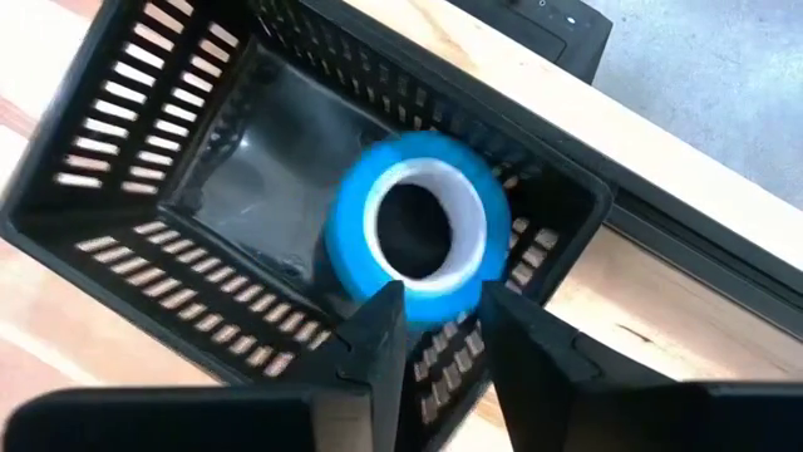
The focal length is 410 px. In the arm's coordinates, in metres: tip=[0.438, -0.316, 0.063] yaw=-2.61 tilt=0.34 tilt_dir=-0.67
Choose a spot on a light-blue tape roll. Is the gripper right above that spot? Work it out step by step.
Light-blue tape roll: pixel (420, 229)
Going straight down, the gripper lands at: (451, 273)
Error right in the picture ≈ -0.013 m
Error up in the picture ≈ 0.016 m
Picture right, in the arm's axes = (cos(yaw), sin(yaw)) = (cos(-2.61), sin(-2.61)) = (-0.862, -0.507)
Picture up, in the arm's axes = (-sin(yaw), cos(yaw)) = (0.507, -0.862)
Move = error right × picture right + error up × picture up = -0.013 × (-0.862, -0.507) + 0.016 × (0.507, -0.862) = (0.019, -0.007) m
Goal = tip + move = (0.438, -0.316) + (0.019, -0.007) = (0.457, -0.323) m
Length of the move = √(0.019² + (-0.007)²) = 0.02025 m
Lined up (within 0.02 m)? 0.02025 ≥ 0.02, so no
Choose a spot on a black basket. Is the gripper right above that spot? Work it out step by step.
Black basket: pixel (163, 239)
Going straight down, the gripper lands at: (451, 273)
Error right in the picture ≈ -0.111 m
Error up in the picture ≈ 0.012 m
Picture right, in the arm's axes = (cos(yaw), sin(yaw)) = (cos(-2.61), sin(-2.61)) = (-0.862, -0.507)
Picture up, in the arm's axes = (-sin(yaw), cos(yaw)) = (0.507, -0.862)
Move = error right × picture right + error up × picture up = -0.111 × (-0.862, -0.507) + 0.012 × (0.507, -0.862) = (0.102, 0.046) m
Goal = tip + move = (0.438, -0.316) + (0.102, 0.046) = (0.540, -0.270) m
Length of the move = √(0.102² + 0.046²) = 0.112 m
Lined up (within 0.02 m)? 0.112 ≥ 0.02, so no
